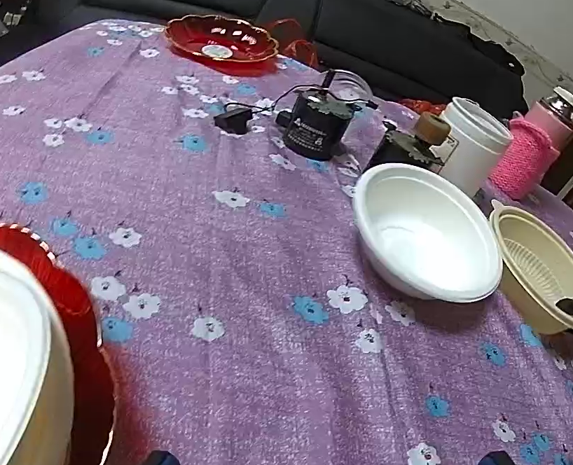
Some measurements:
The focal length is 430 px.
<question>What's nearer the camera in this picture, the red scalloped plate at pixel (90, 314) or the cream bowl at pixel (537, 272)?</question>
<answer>the red scalloped plate</answer>
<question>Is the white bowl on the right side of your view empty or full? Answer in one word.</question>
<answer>Empty</answer>
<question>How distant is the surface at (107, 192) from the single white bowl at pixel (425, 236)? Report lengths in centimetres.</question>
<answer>approximately 26.2 centimetres</answer>
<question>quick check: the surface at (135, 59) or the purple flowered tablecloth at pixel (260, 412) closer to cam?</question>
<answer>the purple flowered tablecloth at pixel (260, 412)</answer>
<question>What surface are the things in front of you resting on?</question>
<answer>They are on a table covered with a purple cloth patterned with white and blue flowers.</answer>
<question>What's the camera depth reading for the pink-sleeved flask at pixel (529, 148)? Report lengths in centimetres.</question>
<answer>approximately 53.3 centimetres</answer>
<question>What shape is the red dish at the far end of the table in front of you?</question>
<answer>It is round with a wavy, scalloped rim.</answer>
